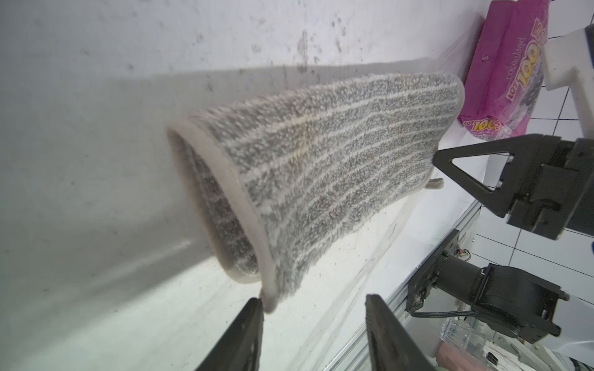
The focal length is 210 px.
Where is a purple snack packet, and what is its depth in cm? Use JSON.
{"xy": [501, 80], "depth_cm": 24.4}
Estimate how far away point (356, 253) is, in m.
0.21
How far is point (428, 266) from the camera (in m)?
0.36
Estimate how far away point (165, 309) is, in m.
0.10
